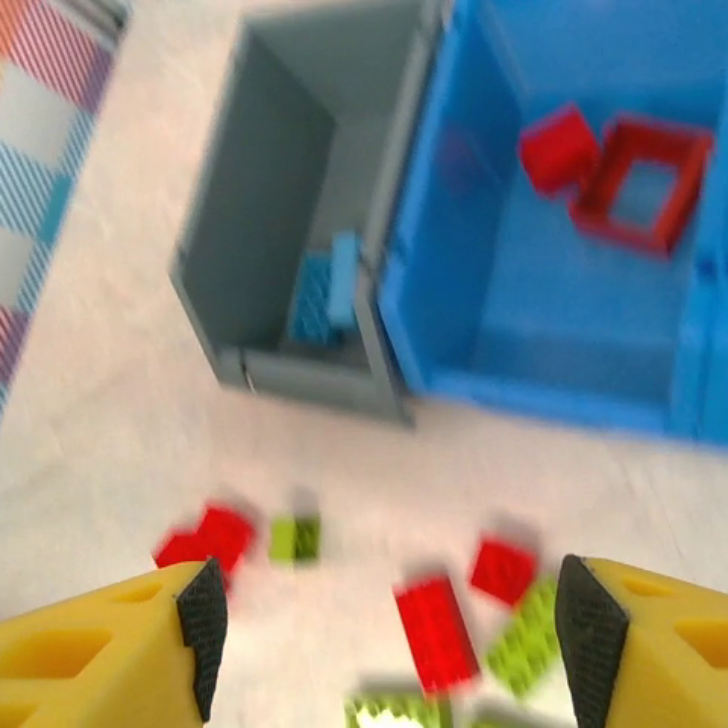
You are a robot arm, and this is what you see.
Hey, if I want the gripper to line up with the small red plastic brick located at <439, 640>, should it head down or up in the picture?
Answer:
Down
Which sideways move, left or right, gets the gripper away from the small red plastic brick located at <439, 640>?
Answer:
Left
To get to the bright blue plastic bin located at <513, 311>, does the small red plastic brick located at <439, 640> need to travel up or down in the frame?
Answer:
Up
